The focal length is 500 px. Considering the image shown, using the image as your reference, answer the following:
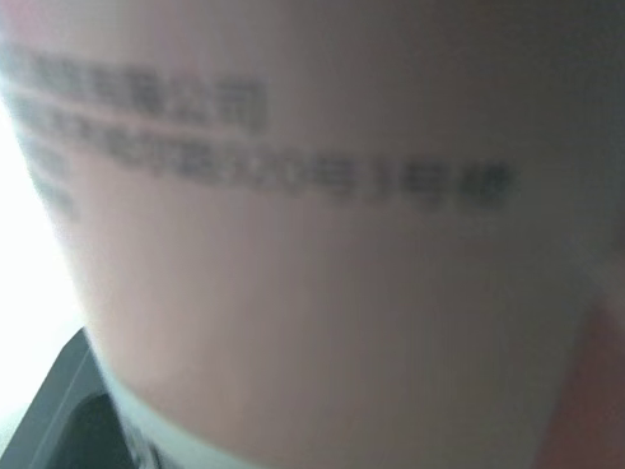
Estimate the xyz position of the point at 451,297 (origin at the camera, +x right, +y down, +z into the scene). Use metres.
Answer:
(0.013, 0.006, 0.048)

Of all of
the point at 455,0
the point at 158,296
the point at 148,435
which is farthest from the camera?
the point at 148,435

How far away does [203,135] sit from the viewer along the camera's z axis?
0.137ft

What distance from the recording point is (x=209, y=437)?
70mm

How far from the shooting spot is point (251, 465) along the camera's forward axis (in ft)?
0.23

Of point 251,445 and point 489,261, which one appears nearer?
point 489,261

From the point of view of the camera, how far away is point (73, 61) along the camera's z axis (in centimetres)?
4.3

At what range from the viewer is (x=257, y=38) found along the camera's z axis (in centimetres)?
3.8

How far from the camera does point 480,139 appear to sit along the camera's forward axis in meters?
0.04

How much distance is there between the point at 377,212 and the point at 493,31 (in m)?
0.02

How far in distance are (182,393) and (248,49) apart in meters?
0.05

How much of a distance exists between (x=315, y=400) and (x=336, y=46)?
0.129ft

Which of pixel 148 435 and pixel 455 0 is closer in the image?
pixel 455 0

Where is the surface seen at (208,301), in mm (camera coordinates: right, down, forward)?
(-11, 7, 54)

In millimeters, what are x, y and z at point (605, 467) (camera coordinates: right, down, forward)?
(41, 32, 70)

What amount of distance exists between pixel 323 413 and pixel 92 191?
0.04m

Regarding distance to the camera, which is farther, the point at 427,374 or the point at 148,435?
the point at 148,435

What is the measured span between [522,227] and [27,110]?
0.05 metres

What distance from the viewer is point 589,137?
1.73 inches

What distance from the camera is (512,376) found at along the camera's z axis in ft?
0.19

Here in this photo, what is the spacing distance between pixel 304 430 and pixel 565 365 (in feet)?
0.11

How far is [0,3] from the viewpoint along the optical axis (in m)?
0.04

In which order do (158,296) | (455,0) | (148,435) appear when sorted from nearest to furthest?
(455,0) → (158,296) → (148,435)
